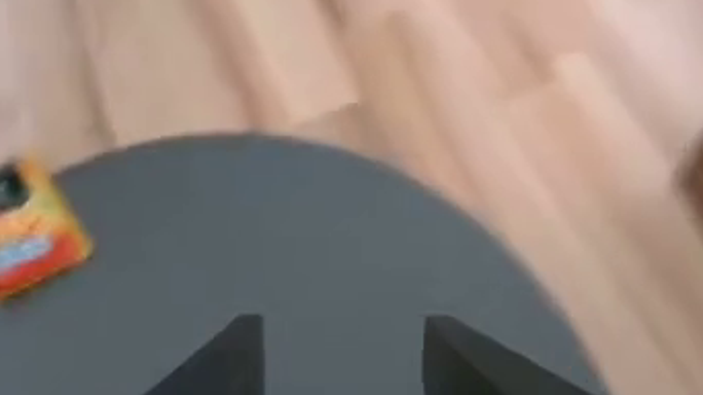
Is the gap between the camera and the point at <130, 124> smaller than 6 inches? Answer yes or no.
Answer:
No
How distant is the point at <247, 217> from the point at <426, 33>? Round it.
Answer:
Approx. 6 inches
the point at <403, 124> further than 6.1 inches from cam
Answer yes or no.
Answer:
Yes
